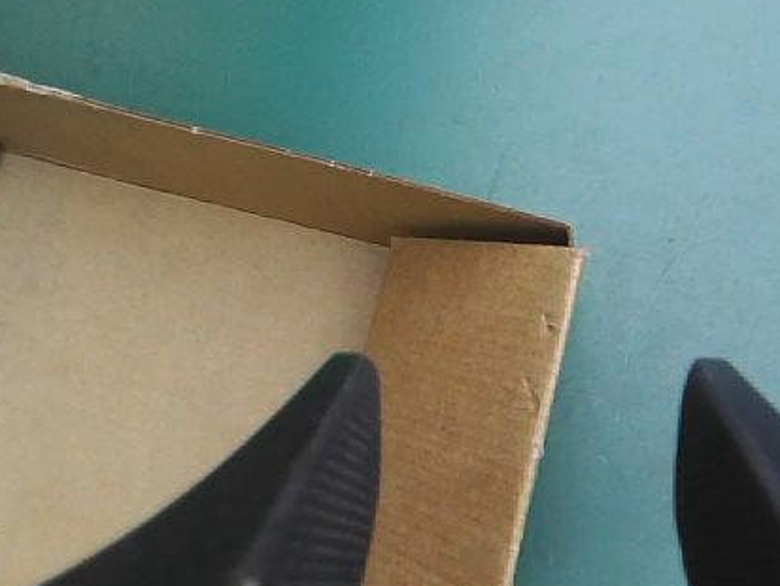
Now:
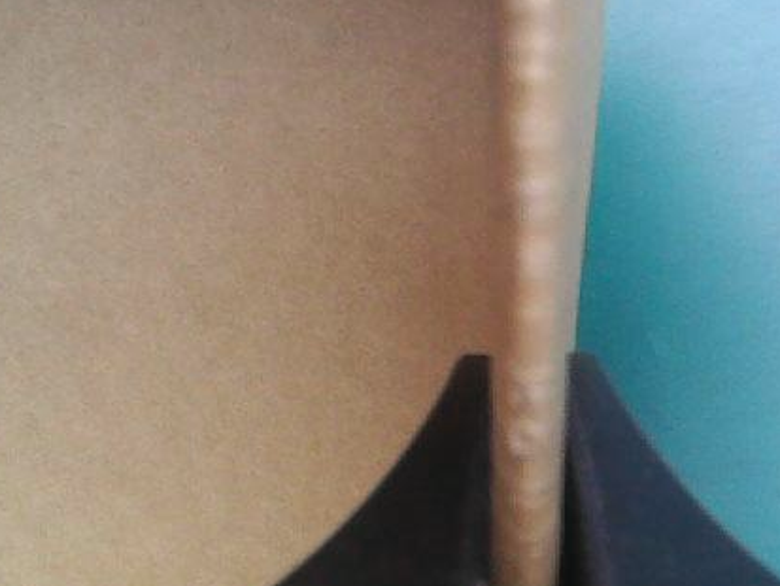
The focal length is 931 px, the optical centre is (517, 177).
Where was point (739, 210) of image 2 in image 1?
[760, 279]
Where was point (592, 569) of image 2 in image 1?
on the gripper
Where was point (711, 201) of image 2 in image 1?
[741, 270]
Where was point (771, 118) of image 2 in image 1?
out of view
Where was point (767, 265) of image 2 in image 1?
[777, 321]
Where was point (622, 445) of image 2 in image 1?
on the gripper
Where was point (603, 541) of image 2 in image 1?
on the gripper
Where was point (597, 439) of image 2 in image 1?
on the gripper
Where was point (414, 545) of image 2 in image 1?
on the gripper
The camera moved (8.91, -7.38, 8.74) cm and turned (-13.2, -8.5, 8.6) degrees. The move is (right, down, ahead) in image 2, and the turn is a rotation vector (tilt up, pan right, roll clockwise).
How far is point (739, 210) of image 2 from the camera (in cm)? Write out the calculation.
Match in image 1: (760, 279)
Lens distortion: small
Corrected for the turn = (760, 279) rotated by (13.2, 8.5, -8.6) degrees = (914, 13)
Parallax in y = 13 − 210 = -197 px
Pixels from centre = 13 − 177 = -164 px
Depth = (focal length × move down − pixels from centre × move ahead) ÷ parallax = (931 × (-7.38) − (-164) × 8.74) ÷ (-197) = (-6870.78 − (-1433.36)) ÷ (-197) = -5437.42 ÷ (-197) = 27.6 cm
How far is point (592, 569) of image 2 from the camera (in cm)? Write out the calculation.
Match in image 1: it moves with the camera, so can't triangulate
Estimated depth ≈ 7.5 cm
